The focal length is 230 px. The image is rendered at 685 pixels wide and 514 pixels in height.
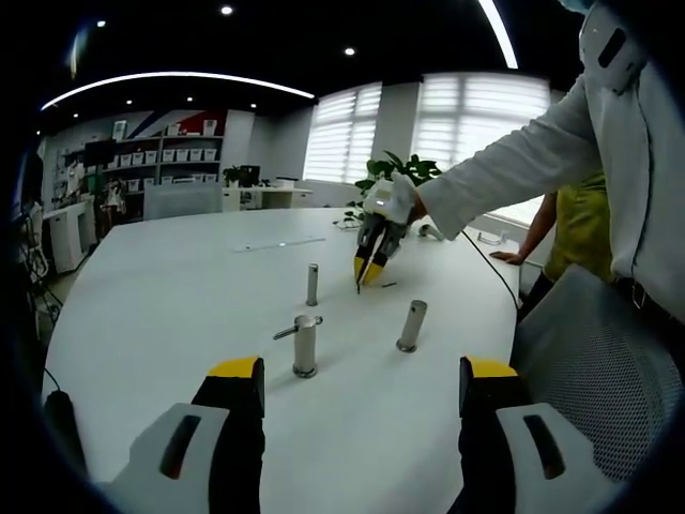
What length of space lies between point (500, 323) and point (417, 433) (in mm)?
280

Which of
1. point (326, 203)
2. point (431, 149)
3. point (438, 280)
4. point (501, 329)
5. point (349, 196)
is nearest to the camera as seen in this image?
point (501, 329)

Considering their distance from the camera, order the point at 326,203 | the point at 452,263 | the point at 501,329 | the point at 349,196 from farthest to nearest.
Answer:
the point at 326,203, the point at 349,196, the point at 452,263, the point at 501,329

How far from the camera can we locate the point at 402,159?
8.741 feet

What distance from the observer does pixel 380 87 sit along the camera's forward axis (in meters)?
2.739

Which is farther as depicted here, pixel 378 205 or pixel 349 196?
pixel 349 196

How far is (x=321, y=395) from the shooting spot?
17.9cm

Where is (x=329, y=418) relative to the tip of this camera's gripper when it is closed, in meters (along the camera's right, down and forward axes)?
(-0.029, 0.075, 0.041)

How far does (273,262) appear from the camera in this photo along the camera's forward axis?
462mm

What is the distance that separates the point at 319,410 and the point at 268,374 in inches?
2.53

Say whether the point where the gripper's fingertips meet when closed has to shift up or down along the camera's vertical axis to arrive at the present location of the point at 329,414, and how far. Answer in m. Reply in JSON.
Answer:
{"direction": "down", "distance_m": 0.074}

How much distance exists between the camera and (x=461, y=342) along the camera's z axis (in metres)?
0.283

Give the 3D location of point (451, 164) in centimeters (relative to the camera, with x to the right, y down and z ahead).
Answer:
(106.8, -111.5, 229.9)

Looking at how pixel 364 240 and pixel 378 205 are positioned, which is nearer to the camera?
pixel 378 205

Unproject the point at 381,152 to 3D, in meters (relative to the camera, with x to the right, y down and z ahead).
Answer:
(0.312, -1.495, 2.869)

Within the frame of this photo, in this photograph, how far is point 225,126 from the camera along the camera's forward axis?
370.5cm

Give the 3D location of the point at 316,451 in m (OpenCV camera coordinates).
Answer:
(-0.032, 0.144, 0.123)

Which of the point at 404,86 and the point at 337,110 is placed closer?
the point at 404,86

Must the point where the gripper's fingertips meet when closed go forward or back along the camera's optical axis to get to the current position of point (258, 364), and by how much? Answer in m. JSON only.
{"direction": "back", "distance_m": 0.020}

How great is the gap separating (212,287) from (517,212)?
8.146ft

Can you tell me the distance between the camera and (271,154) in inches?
188.88

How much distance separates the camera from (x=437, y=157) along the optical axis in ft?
7.875

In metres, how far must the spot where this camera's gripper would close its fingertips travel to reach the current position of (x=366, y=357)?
0.136

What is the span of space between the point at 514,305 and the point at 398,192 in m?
0.367

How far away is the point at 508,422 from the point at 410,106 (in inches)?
127.81

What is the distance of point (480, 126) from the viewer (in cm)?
196.9

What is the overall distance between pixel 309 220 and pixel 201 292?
2.400ft
